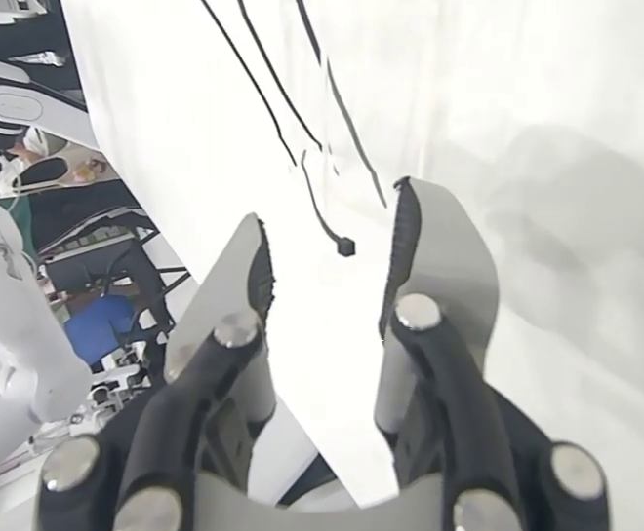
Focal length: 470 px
Tell me whether the spot at column 512, row 213 is closer to the camera than the spot at column 27, row 356. Reply YES or NO.
Answer: YES
camera to the spot at column 321, row 19 distance pls
In cm, please. No need to be exact. Leave out the unit.
Answer: 17
Depth-wise, which is further back, the spot at column 182, row 351 or the spot at column 228, row 53?
Answer: spot at column 228, row 53
The spot at column 234, row 306 and the spot at column 598, row 428: which is further from the camera?
Answer: spot at column 598, row 428
